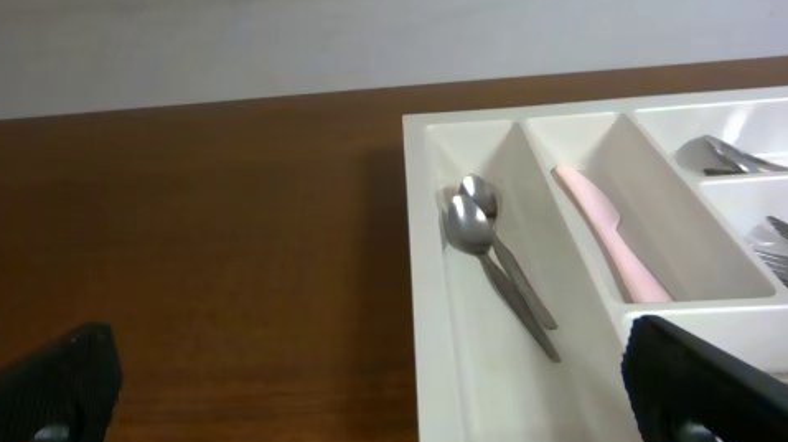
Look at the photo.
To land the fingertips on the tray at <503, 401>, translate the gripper 6.4 cm to the right, 15.5 cm down and 11.5 cm forward.
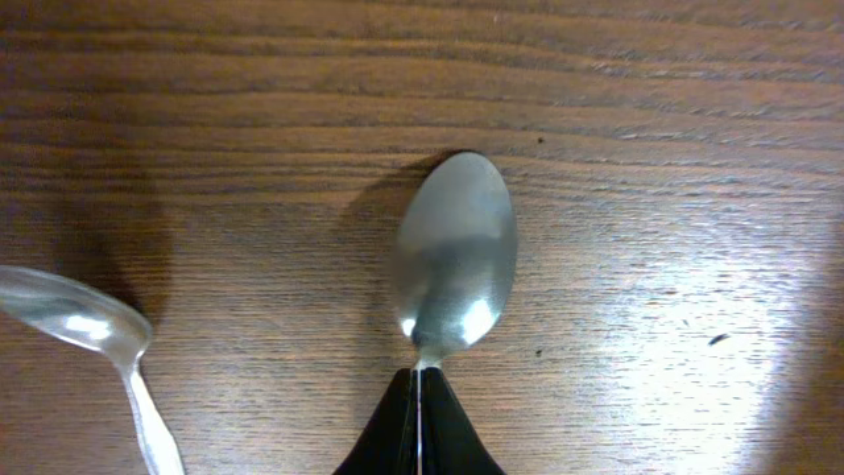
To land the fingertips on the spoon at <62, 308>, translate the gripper 8.1 cm to the left, 1.6 cm up and 0.8 cm forward.
